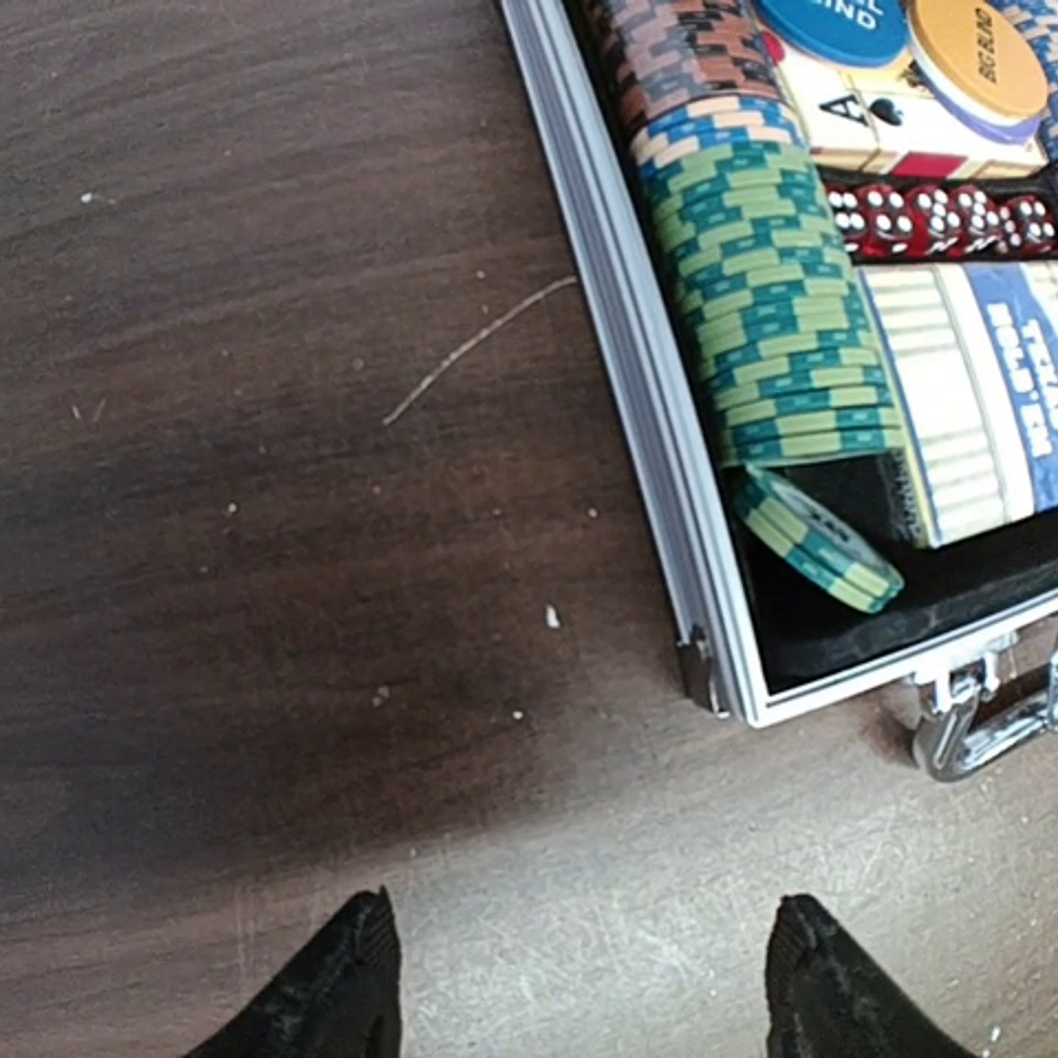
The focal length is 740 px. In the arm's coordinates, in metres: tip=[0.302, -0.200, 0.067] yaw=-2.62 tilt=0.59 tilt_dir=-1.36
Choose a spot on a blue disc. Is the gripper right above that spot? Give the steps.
Blue disc: at (860, 34)
Spot straight below the gripper: (524, 835)
Error right in the image: about 0.076 m
Error up in the image: about 0.193 m
Image right, in the arm's axes = (cos(yaw), sin(yaw)) = (cos(-2.62), sin(-2.62)) = (-0.867, -0.498)
Image up, in the arm's axes = (-sin(yaw), cos(yaw)) = (0.498, -0.867)
Move = error right * image right + error up * image up = 0.076 * (-0.867, -0.498) + 0.193 * (0.498, -0.867) = (0.030, -0.205) m
Target = tip + move = (0.302, -0.200) + (0.030, -0.205) = (0.332, -0.405) m
Length of the move = sqrt(0.030^2 + (-0.205)^2) = 0.207 m
Lined up (within 0.02 m)? 0.207 >= 0.02, so no
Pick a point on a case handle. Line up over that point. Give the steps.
Case handle: at (955, 748)
Spot straight below the gripper: (524, 835)
Error right in the image: about 0.098 m
Error up in the image: about 0.016 m
Image right, in the arm's axes = (cos(yaw), sin(yaw)) = (cos(-2.62), sin(-2.62)) = (-0.867, -0.498)
Image up, in the arm's axes = (-sin(yaw), cos(yaw)) = (0.498, -0.867)
Move = error right * image right + error up * image up = 0.098 * (-0.867, -0.498) + 0.016 * (0.498, -0.867) = (-0.077, -0.063) m
Target = tip + move = (0.302, -0.200) + (-0.077, -0.063) = (0.225, -0.263) m
Length of the move = sqrt((-0.077)^2 + (-0.063)^2) = 0.099 m
Already lined up (within 0.02 m)? 0.099 >= 0.02, so no
